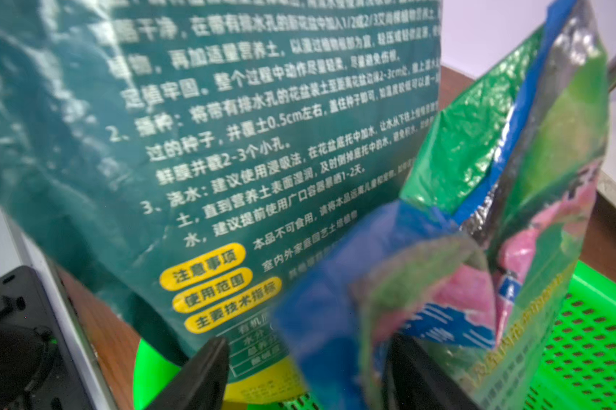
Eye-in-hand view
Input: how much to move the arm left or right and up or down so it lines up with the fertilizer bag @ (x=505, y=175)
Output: Slide 3.1 inches to the right and 2.3 inches up.
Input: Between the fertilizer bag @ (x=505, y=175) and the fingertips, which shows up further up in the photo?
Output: The fertilizer bag @ (x=505, y=175) is further up in the photo.
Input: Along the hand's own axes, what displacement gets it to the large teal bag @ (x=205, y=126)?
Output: The fingertips will meet the large teal bag @ (x=205, y=126) after a gripper-frame move of 1.3 inches to the left, 3.0 inches up and 1.0 inches forward.
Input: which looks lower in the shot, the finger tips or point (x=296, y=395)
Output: In the shot, point (x=296, y=395) appears lower than the finger tips.
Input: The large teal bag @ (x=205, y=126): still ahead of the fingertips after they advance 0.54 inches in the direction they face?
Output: yep
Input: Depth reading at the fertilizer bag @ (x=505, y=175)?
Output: The fertilizer bag @ (x=505, y=175) sits about 3.6 inches away.
